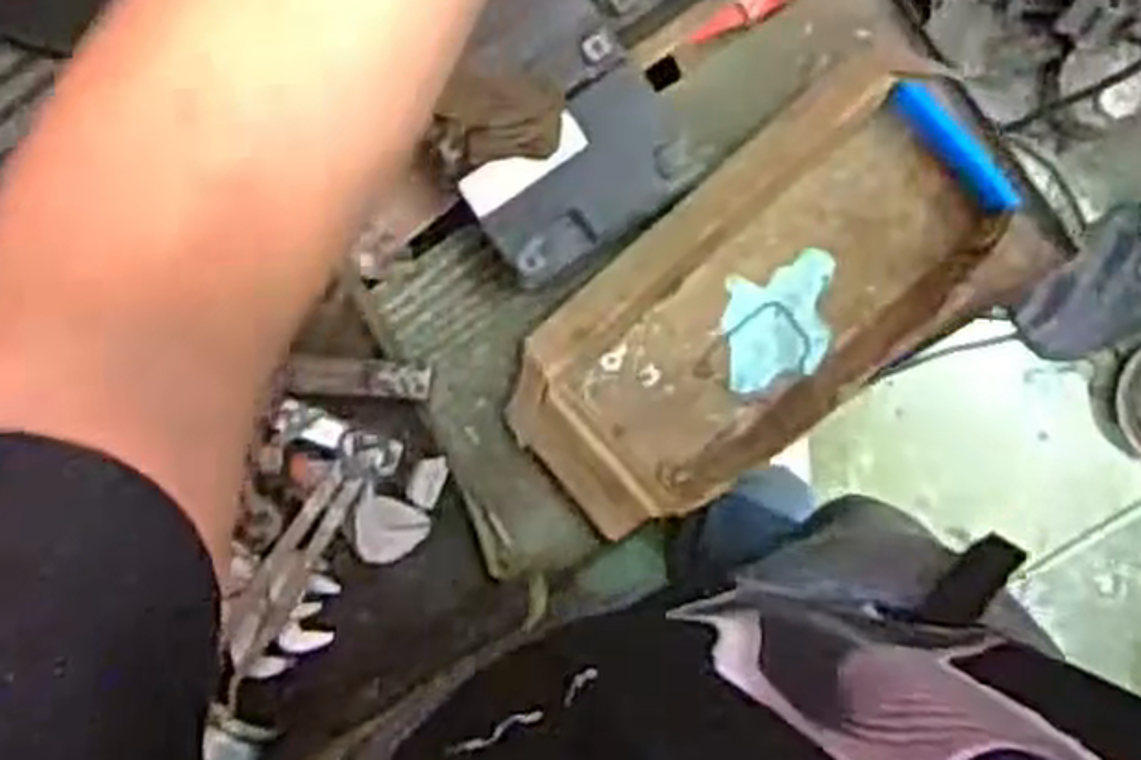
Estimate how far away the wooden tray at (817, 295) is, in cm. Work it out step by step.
Edge pixels: (530, 455), (984, 135)
True size ≈ 30.7 cm
Size in the image = √((984 − 530)² + (455 − 135)²) = 555 px
Focal length ≈ 1350 px
Distance = focal length × true size ÷ size in the image = 1350 × 30.7 ÷ 555 = 74.7 cm
